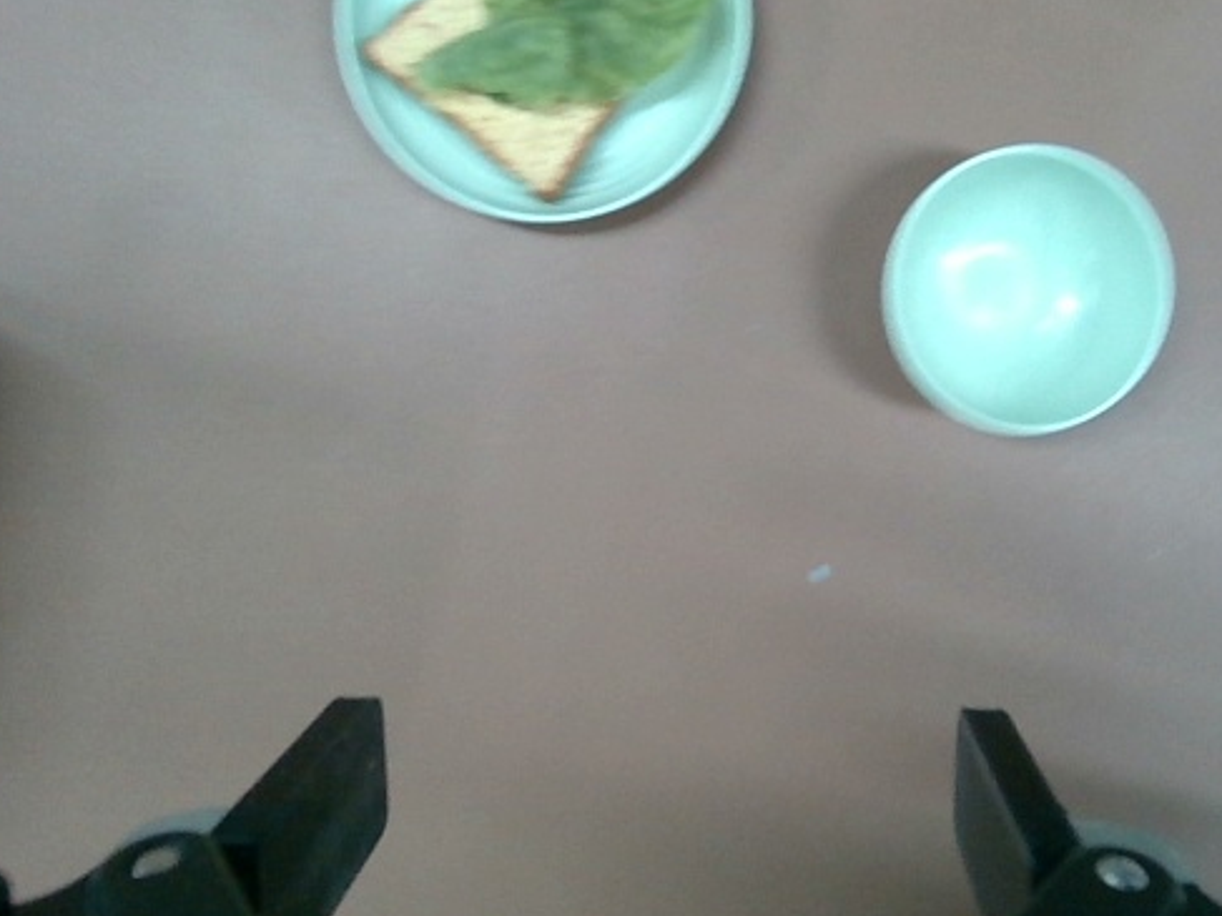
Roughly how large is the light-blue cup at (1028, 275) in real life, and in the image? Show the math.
True size ≈ 13.9 cm
Opposite edges: (1028, 146), (1028, 435)
Size in pixels = 435 − 146 = 289 px
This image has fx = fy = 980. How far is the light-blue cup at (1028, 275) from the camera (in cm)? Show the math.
Distance from the camera = focal length × true size / size in pixels = 980 × 13.9 / 289 = 47.1 cm
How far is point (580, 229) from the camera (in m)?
0.503
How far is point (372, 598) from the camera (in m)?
0.509
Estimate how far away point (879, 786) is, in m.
0.521
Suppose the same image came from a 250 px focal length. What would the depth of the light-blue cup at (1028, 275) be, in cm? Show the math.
Distance from the camera = focal length × true size / size in pixels = 250 × 13.9 / 289 = 12.0 cm
